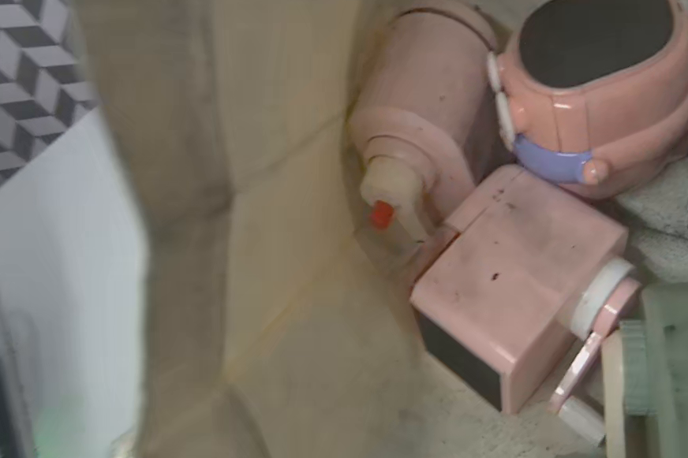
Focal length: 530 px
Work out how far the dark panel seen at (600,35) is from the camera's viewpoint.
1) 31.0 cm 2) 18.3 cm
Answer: 2
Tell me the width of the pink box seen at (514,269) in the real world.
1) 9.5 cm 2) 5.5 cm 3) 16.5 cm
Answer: 2
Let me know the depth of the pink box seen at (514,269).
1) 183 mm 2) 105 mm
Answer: 1
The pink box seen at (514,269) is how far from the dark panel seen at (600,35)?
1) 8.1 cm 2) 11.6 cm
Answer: 1
